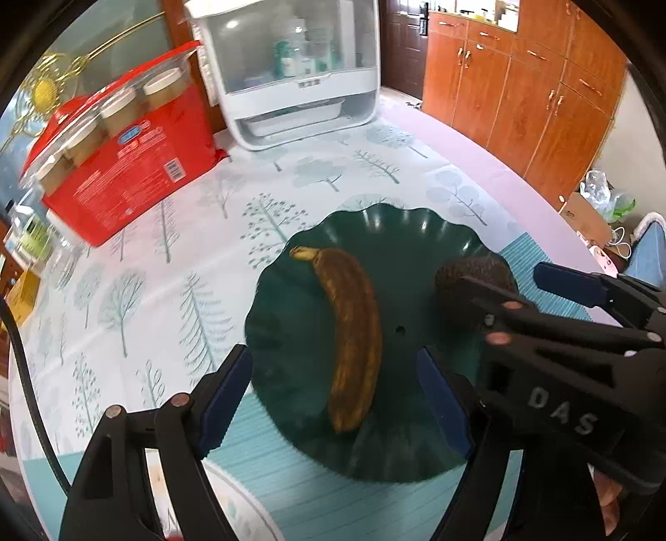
What depth does the camera see the surface at (496,240) at? [mm] Digits only.
Answer: 249
Distance to the surface at (191,169) exceeds distance to the surface at (323,495) by how much? [mm] Digits only.
Answer: 183
The surface at (226,473) or the surface at (217,87): which one is nearer the camera?
Answer: surface at (226,473)
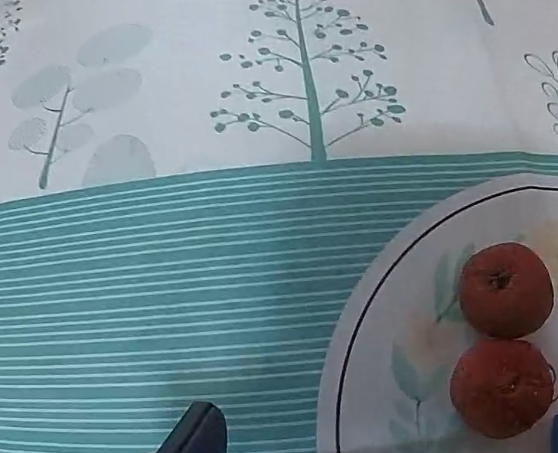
What depth does the camera see the surface at (420,342) at? [mm] Digits only.
Answer: 153
Distance to the surface at (459,155) exceeds distance to the surface at (240,372) by how much? [mm] Digits only.
Answer: 29
The surface at (238,103) or the surface at (17,294): which one is nearer the camera?
Answer: surface at (17,294)
